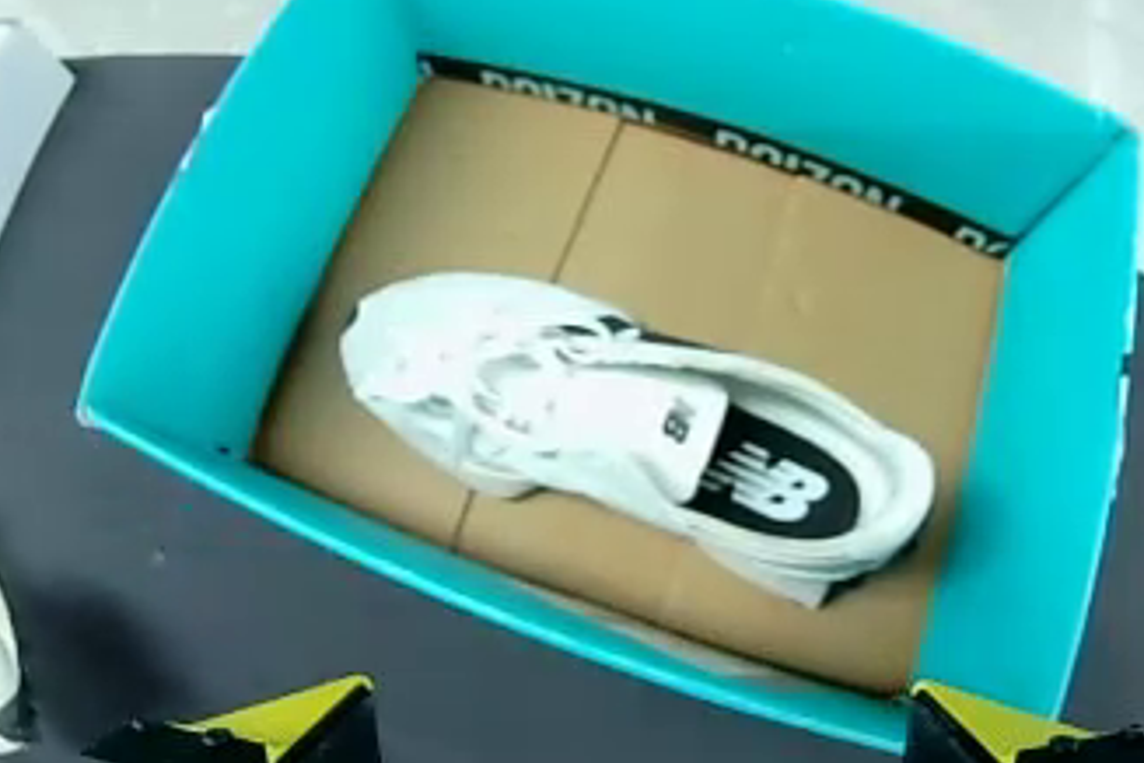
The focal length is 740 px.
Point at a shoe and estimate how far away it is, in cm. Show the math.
Location: (519, 386)
Edges: (607, 506), (663, 340)
Span in pixels = sqrt((663 - 607)^2 + (506 - 340)^2) = 175 px
Real span ≈ 7.1 cm
Depth = focal length * real span / span in pixels = 740 * 7.1 / 175 = 30.0 cm
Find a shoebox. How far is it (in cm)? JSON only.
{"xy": [760, 166], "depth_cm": 42.0}
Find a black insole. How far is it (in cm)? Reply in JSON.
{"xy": [767, 481], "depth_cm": 34.1}
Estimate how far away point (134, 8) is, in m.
1.405
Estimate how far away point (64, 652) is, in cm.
37.3
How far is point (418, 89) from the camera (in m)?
0.432
